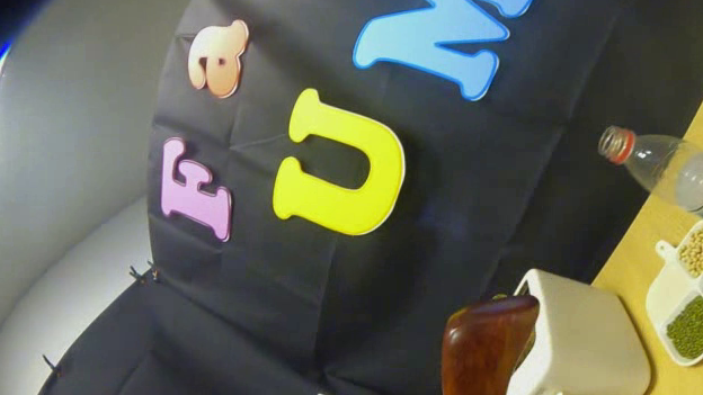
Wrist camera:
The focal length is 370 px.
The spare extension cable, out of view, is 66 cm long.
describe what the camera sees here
A sideways view of colorful letters on a black cloth backdrop, with a clear bottle, a white container and a tray of beans on a light wood surface.
How much more depth does the surface at [616, 17] have than the spot seen at [581, 347]? I need it in millimeters. Tell me briefly.
Something like 154 mm.
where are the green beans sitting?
in a white divided tray
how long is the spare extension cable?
The spare extension cable is 66 cm long.
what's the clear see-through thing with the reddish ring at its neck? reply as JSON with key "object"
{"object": "plastic bottle"}
